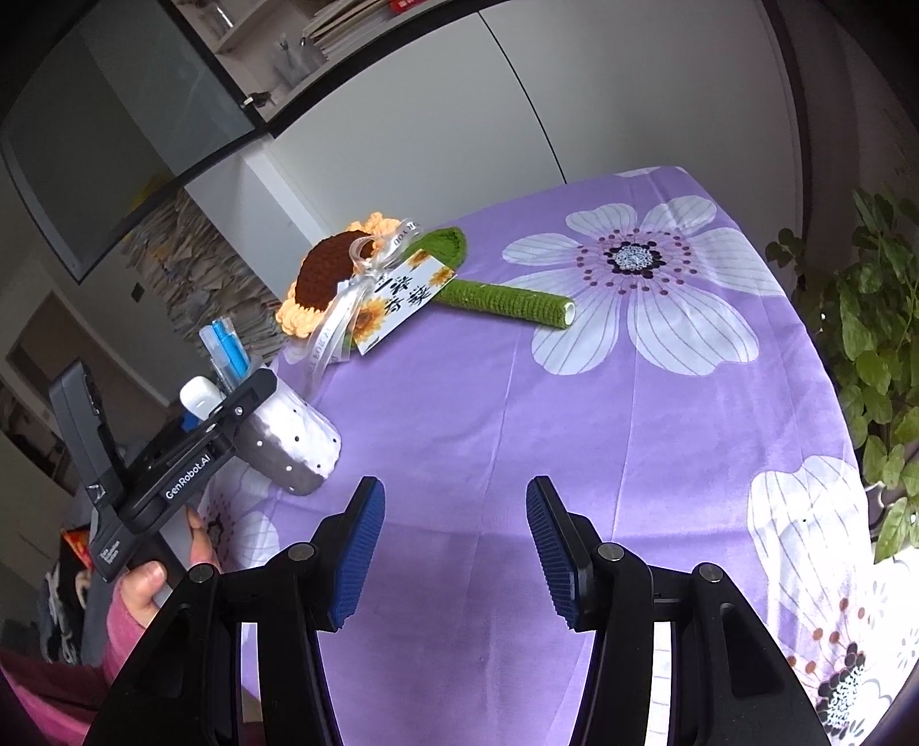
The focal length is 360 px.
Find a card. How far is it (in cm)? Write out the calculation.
Pixel: (419, 278)
Opposite edges: (353, 332), (440, 261)
Apparent span = √((440 - 353)² + (332 - 261)²) = 112 px
Physical span ≈ 10.5 cm
Depth = focal length · physical span / apparent span = 360 · 10.5 / 112 = 33.8 cm
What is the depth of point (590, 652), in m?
0.111
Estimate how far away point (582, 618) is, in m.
0.064
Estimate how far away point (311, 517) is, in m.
0.237
